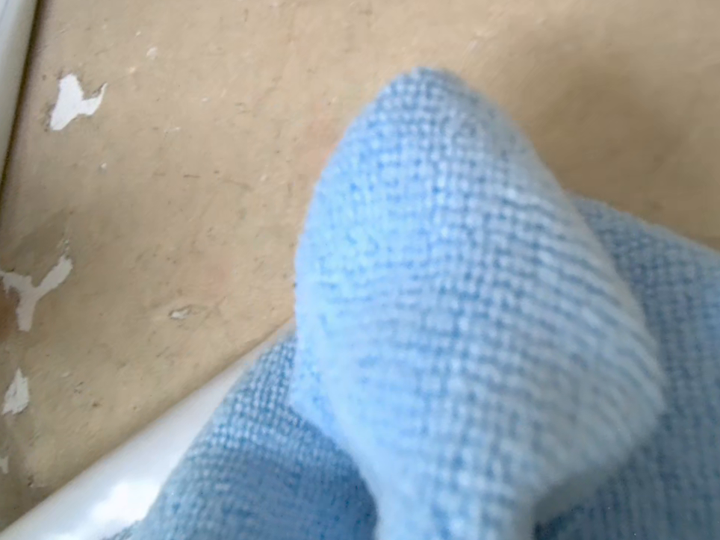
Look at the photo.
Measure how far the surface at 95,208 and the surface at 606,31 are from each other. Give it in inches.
6.6 in

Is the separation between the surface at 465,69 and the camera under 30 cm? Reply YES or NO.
YES

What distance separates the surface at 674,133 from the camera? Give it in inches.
3.5 in

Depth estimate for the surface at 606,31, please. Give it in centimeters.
9.8 cm

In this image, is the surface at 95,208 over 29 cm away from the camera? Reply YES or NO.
NO

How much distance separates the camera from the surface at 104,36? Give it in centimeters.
19.7 cm

